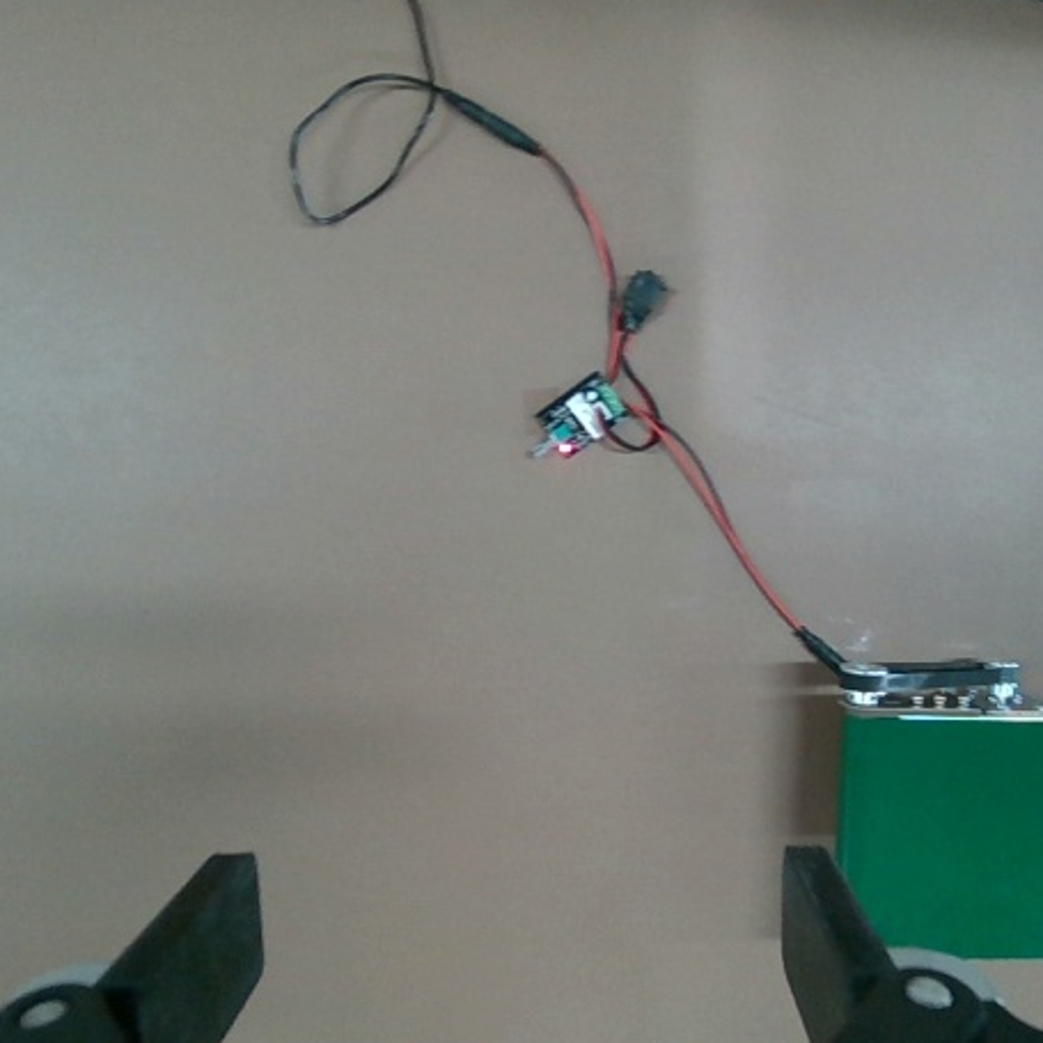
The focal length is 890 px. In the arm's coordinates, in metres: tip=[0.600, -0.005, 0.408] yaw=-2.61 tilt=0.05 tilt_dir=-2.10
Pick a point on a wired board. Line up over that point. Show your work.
Wired board: at (581, 418)
Going straight down, the gripper lands at: (540, 590)
Gap right in the image ≈ 0.029 m
Gap up in the image ≈ 0.111 m
Image right, in the arm's axes = (cos(yaw), sin(yaw)) = (cos(-2.61), sin(-2.61)) = (-0.862, -0.507)
Image up, in the arm's axes = (-sin(yaw), cos(yaw)) = (0.507, -0.862)
Move = gap right × image right + gap up × image up = 0.029 × (-0.862, -0.507) + 0.111 × (0.507, -0.862) = (0.031, -0.110) m
New position = tip + move = (0.600, -0.005) + (0.031, -0.110) = (0.631, -0.115) m
Length of the move = √(0.031² + (-0.110)²) = 0.114 m
Lined up already (within 0.02 m)? 0.114 ≥ 0.02, so no
